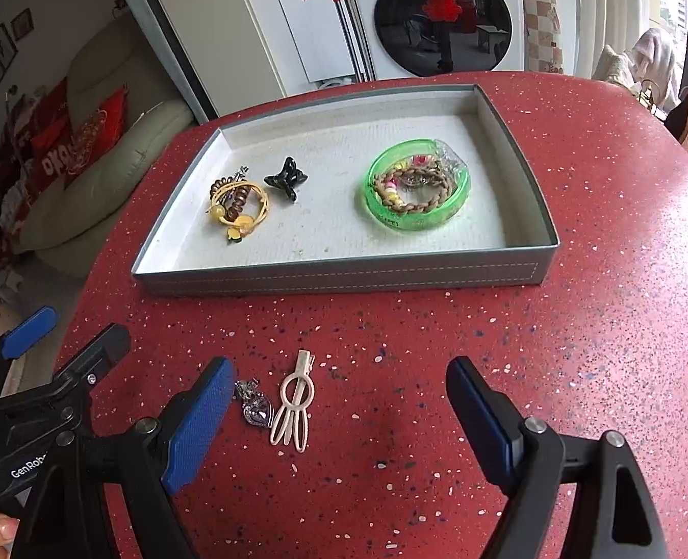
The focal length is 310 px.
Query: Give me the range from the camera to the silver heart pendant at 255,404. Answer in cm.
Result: 16.2 cm
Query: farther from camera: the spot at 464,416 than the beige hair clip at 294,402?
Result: no
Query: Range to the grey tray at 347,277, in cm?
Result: 17.5 cm
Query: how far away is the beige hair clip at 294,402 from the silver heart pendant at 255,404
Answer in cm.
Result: 2.3 cm
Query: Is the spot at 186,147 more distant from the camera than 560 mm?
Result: no
